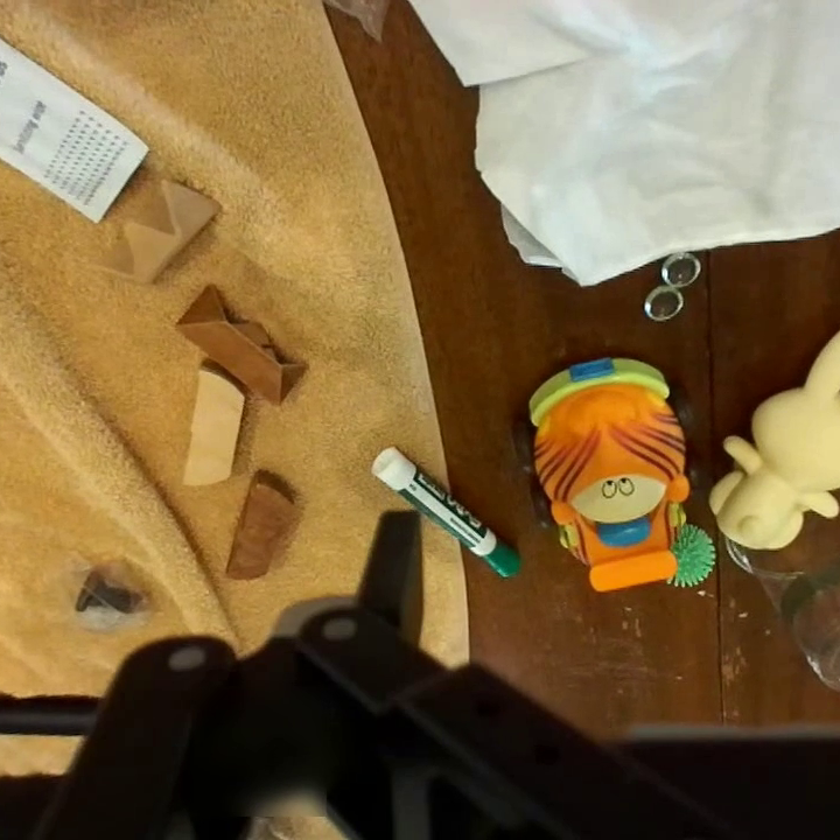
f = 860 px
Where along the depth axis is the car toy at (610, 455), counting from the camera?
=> 421 mm
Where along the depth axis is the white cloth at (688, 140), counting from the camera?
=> 379 mm
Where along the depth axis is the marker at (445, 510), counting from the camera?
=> 488 mm
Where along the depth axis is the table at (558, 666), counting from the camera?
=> 597 mm
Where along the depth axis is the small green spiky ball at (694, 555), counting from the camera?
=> 502 mm
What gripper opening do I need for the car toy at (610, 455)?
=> 73 mm
